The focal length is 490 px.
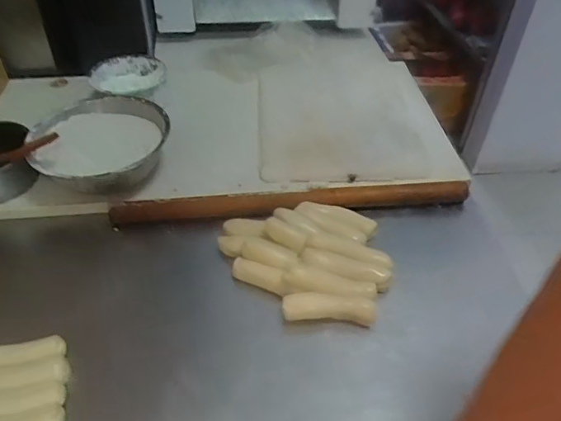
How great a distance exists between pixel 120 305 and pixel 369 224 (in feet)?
1.139

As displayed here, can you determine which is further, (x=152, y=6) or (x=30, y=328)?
(x=152, y=6)

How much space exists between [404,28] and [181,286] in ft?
7.963

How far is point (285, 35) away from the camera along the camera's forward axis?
1.107 m

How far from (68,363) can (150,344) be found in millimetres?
88

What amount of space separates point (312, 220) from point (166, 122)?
0.906 feet

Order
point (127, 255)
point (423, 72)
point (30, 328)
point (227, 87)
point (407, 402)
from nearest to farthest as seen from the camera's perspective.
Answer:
1. point (407, 402)
2. point (30, 328)
3. point (127, 255)
4. point (227, 87)
5. point (423, 72)

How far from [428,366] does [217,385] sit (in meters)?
0.235

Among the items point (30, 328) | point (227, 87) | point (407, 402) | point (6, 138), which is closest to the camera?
point (407, 402)

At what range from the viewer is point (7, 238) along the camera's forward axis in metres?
0.721

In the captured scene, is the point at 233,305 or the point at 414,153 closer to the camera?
the point at 233,305

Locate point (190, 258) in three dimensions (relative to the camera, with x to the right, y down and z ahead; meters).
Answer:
(-0.120, 0.065, 0.663)

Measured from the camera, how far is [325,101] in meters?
1.009

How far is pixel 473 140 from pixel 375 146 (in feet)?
4.847

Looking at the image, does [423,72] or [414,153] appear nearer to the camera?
[414,153]

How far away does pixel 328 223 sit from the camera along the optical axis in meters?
0.671

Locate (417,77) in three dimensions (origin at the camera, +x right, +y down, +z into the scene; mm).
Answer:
(610, -592, 2189)

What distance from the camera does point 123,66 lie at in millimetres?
934

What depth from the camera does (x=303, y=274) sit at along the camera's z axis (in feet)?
1.969

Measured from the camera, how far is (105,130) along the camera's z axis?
2.461 ft

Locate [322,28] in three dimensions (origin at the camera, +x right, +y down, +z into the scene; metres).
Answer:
(0.095, -0.414, 1.121)

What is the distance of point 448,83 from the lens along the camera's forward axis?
2147 millimetres

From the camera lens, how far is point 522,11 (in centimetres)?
170.2
